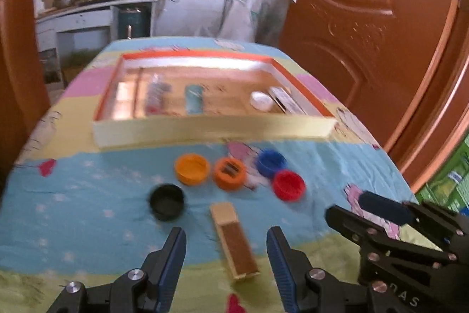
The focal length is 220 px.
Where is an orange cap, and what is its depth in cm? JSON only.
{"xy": [230, 175], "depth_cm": 19.2}
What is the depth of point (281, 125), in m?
0.249
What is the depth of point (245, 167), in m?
0.201
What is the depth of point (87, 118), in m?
0.228
